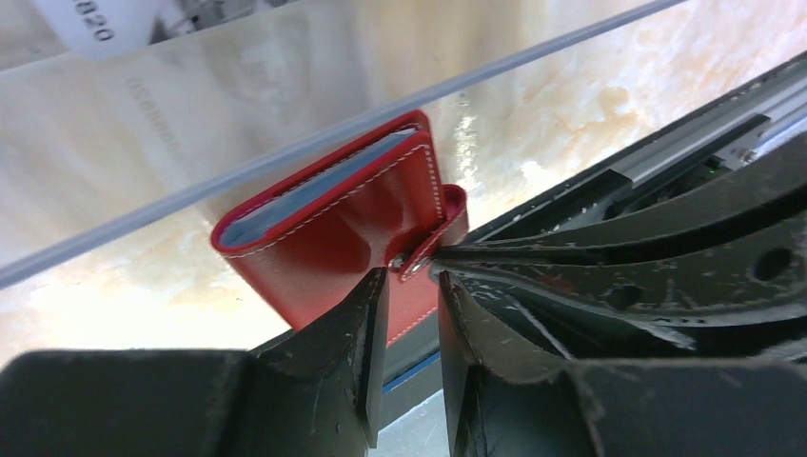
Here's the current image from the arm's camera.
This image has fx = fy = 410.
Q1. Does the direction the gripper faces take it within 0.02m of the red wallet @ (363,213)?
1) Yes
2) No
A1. 2)

